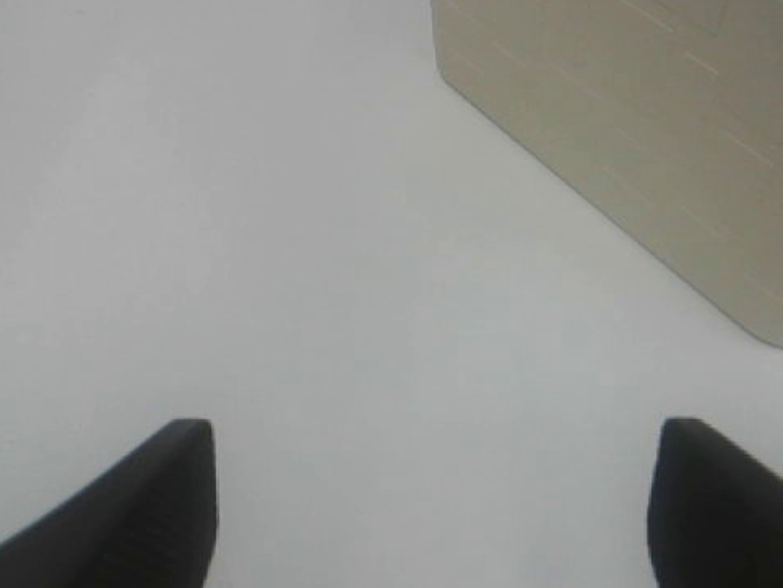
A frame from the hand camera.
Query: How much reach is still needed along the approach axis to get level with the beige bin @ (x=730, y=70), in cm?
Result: 23.7
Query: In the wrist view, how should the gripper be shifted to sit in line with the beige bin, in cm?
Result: right: 12.7; up: 2.8
